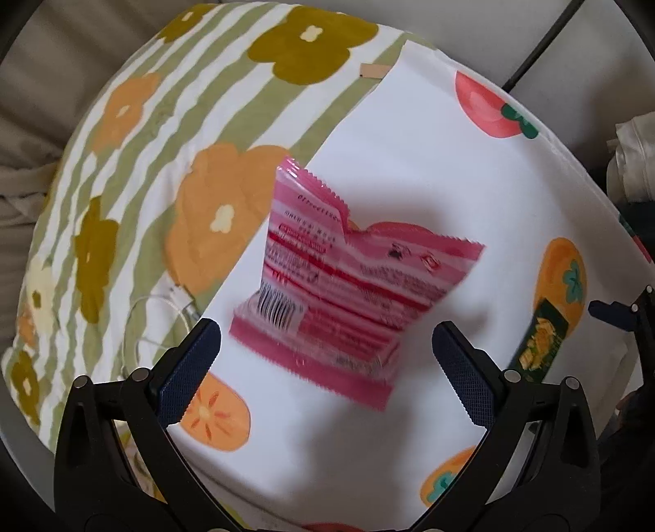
If I'm looking through this camera, how far away is pixel <483, 195>?
Answer: I'd estimate 162 millimeters.
Where along the depth axis is pixel <306, 377>, counting from the camera?
Answer: 151 millimeters or so.
Which object has the greater depth, pixel <418, 163> or pixel <274, 47>?
Answer: Looks like pixel <274, 47>.
Is distance camera to pixel <351, 397> smaller than 70 millimeters?
Answer: no
How far away does pixel <451, 149> sit from the point where this was shot?
Answer: Estimated at 168 millimeters.
Let me know the depth of pixel <175, 213>.
Answer: Estimated at 385 millimeters.
In three-dimensional space, how far apart are pixel <451, 149> and pixel <175, 213>?
Answer: It's about 424 millimeters.
